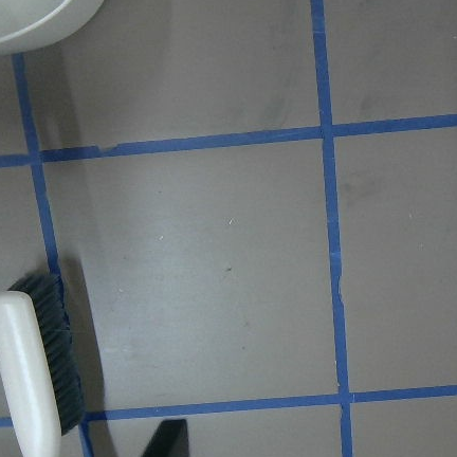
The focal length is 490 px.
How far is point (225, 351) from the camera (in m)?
0.45
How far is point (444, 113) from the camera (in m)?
0.40
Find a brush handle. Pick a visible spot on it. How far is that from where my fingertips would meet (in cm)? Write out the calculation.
Where the fingertips would meet: pixel (336, 429), depth ≈ 16.0 cm
Brush handle: pixel (10, 313), depth ≈ 37.6 cm
Forward = object depth - fingertip depth = 37.6 - 16.0 = 21.6 cm
Right of the fingertips ≈ -23.4 cm
Down from the fingertips ≈ -1.1 cm
Total distance = √(forward² + right² + down²) = √(21.6² + (-23.4)² + (-1.1)²) = 31.9 cm
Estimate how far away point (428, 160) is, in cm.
40.9
